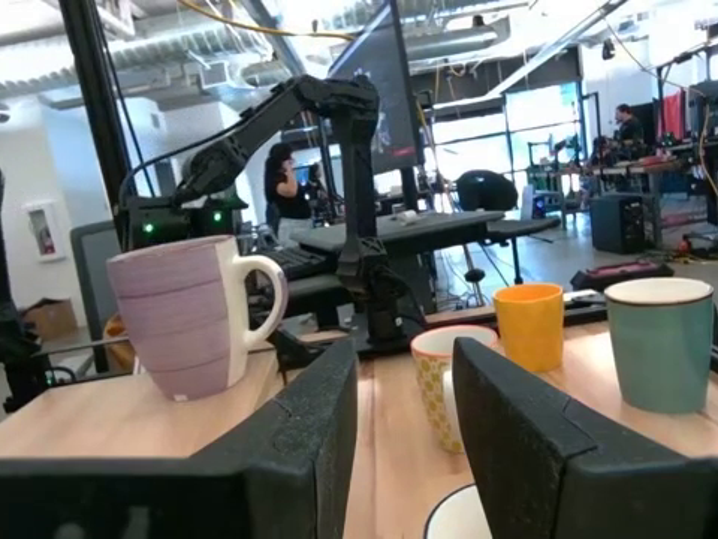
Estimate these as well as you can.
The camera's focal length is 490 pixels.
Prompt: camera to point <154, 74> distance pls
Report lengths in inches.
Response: About 194.0in.

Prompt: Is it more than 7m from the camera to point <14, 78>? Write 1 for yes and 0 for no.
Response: 0

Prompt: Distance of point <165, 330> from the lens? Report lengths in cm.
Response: Approximately 31.7cm.

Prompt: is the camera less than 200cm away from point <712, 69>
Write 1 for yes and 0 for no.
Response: 0

